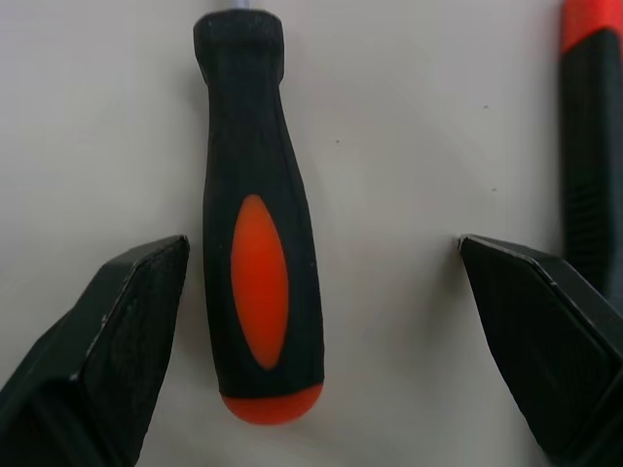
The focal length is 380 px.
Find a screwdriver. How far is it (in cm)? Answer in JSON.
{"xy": [263, 289], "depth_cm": 8.6}
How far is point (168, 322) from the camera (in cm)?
8.2
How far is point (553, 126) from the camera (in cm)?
11.4
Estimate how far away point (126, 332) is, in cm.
6.3
